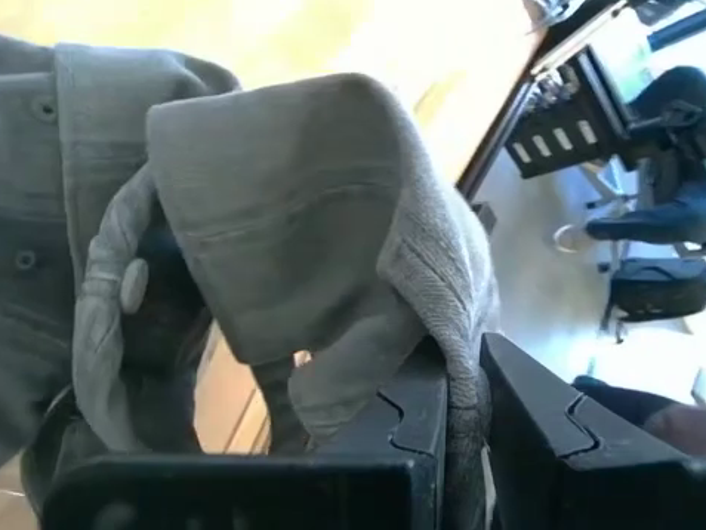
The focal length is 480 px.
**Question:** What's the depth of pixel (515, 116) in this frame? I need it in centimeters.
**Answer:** About 63.4 centimeters.

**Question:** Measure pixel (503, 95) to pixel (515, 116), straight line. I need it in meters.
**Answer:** Best guess: 0.032 meters.

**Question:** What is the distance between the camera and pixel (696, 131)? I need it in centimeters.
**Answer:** Roughly 70.3 centimeters from the viewpoint.

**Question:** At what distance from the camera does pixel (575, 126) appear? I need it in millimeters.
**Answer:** The camera is 810 millimeters from pixel (575, 126).

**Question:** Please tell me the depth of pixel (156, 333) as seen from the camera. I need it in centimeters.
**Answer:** Depth: 17.1 centimeters.

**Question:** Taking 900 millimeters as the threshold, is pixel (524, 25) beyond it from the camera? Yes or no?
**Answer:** no

